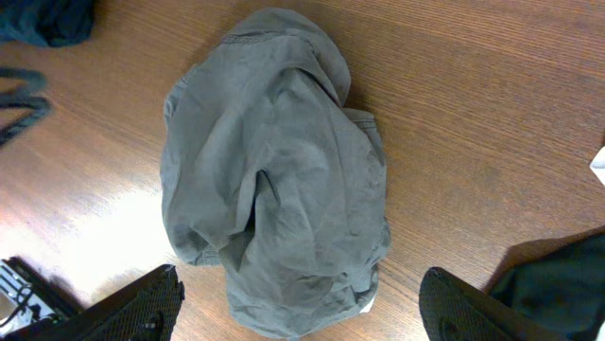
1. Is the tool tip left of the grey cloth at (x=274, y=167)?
No.
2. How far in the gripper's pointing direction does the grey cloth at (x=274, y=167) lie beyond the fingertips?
16.1 cm.
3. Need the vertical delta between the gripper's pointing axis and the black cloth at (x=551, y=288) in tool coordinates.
14.4 cm down.
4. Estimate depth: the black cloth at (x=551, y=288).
27.9 cm.
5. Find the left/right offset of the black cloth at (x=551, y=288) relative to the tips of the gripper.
23.0 cm right.
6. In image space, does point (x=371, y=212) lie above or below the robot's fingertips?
Above.
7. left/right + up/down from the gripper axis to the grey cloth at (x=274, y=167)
2.2 cm left / 3.3 cm down.
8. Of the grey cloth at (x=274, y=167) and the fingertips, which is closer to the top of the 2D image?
The grey cloth at (x=274, y=167).
